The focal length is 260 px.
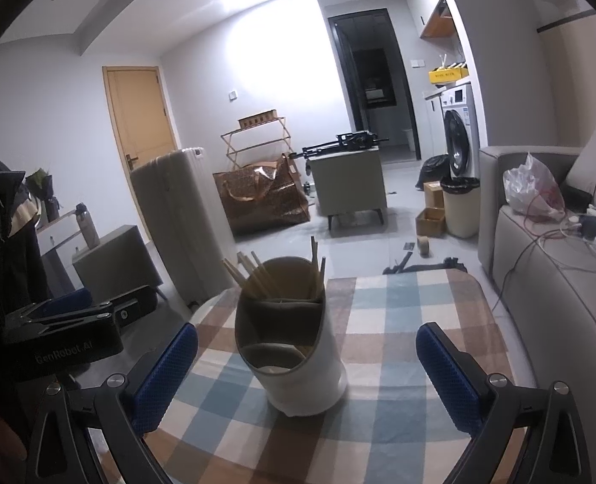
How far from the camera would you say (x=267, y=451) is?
0.248 meters

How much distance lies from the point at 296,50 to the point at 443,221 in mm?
2250

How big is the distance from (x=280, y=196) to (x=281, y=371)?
67.97 inches

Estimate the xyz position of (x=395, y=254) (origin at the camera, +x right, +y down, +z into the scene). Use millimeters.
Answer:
(493, 65, 1265)

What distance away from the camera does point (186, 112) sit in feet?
9.057

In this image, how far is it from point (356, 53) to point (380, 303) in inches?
173.97

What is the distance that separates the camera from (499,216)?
693 millimetres

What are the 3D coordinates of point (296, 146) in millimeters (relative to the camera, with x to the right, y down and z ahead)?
(-19, -1007, 2644)

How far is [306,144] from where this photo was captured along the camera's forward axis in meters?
2.613

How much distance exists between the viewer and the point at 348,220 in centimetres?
183.9

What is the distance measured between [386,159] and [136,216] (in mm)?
3183

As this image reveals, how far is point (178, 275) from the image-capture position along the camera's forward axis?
1135 millimetres

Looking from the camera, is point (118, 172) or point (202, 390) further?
point (118, 172)

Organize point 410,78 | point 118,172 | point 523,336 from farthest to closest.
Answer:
1. point 410,78
2. point 118,172
3. point 523,336

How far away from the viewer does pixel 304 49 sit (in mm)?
2176

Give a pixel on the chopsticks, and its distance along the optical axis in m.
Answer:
(259, 276), 0.321 m

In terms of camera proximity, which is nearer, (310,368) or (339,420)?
(310,368)

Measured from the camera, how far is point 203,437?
27.6cm
